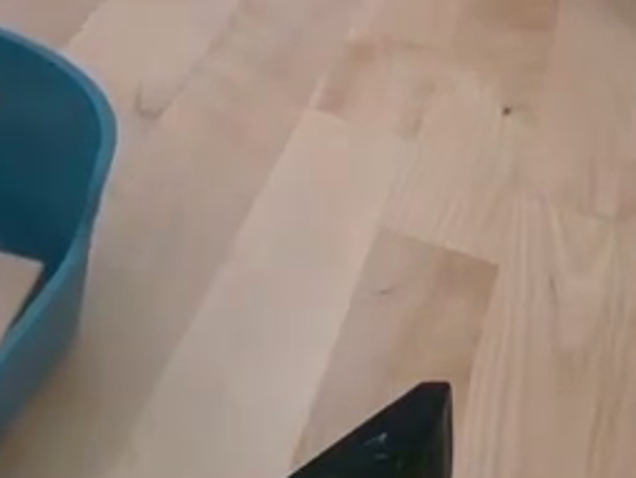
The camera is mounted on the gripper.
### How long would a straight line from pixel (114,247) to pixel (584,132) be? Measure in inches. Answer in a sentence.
Measured in 3D, the distance from pixel (114,247) to pixel (584,132) is 8.3 in.

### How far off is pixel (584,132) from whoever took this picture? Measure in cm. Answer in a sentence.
Along the camera's viewing axis, pixel (584,132) is 37.2 cm out.

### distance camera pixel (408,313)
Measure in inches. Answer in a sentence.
From the lens, pixel (408,313) is about 11.5 in away.

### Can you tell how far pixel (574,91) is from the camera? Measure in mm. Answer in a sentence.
In camera coordinates, pixel (574,91) has a depth of 390 mm.

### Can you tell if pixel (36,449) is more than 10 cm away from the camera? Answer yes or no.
yes

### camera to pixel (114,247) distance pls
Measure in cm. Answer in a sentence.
From where the picture was taken, pixel (114,247) is about 29.8 cm away.

